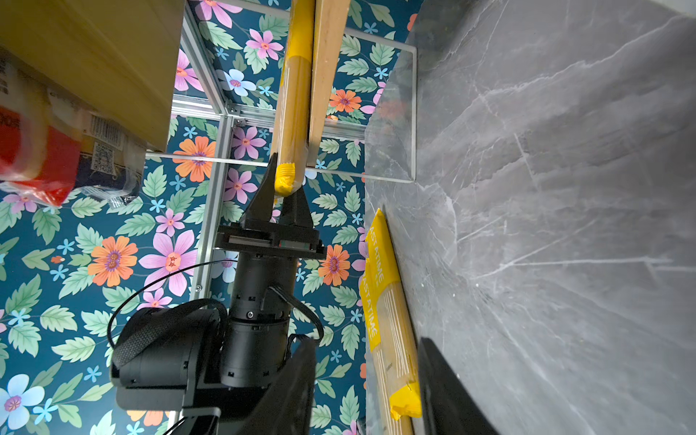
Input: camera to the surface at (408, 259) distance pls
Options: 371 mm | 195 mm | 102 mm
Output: 371 mm
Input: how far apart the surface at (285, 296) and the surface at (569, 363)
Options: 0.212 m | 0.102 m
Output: 0.212 m
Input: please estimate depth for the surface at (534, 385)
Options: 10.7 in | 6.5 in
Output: 6.5 in
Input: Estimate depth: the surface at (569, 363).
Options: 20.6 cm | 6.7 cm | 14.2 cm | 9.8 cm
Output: 14.2 cm
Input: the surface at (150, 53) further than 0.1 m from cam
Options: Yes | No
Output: Yes
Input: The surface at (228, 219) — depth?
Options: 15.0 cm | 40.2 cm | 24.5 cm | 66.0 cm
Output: 66.0 cm
